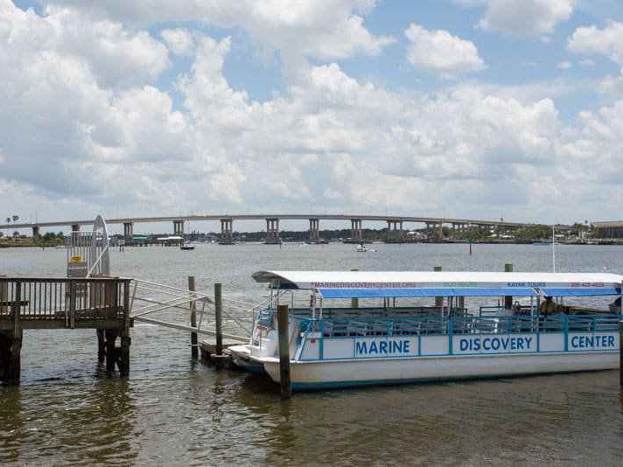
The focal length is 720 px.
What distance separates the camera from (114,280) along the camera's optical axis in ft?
74.1

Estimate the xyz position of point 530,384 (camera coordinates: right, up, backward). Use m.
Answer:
(6.88, -4.74, -22.84)

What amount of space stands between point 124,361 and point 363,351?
7911 millimetres

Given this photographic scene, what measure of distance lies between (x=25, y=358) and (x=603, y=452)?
20.9 metres

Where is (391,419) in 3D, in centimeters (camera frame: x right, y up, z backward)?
(210, -489, -1904)

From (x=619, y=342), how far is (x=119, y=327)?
1605 centimetres

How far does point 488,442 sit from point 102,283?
1265 centimetres

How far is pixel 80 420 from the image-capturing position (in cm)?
1878

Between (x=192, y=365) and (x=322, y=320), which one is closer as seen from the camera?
(x=322, y=320)

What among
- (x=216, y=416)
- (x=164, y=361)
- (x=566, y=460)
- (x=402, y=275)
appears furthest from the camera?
(x=164, y=361)

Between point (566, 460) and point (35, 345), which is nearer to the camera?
point (566, 460)

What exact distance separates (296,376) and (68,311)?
24.0ft

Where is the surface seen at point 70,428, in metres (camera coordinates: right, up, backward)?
(-6.07, -4.90, -18.07)

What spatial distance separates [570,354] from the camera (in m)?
23.9

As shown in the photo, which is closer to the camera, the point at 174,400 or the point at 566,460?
the point at 566,460

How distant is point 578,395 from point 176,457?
12.4 m

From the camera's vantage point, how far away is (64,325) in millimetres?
21904

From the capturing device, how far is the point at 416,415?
764 inches

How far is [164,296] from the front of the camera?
5099cm

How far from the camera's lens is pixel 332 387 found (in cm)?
2152

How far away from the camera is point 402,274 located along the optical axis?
75.7 feet

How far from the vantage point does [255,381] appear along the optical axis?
2303 cm

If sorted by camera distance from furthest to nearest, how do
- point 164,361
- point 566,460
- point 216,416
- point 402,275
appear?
point 164,361, point 402,275, point 216,416, point 566,460
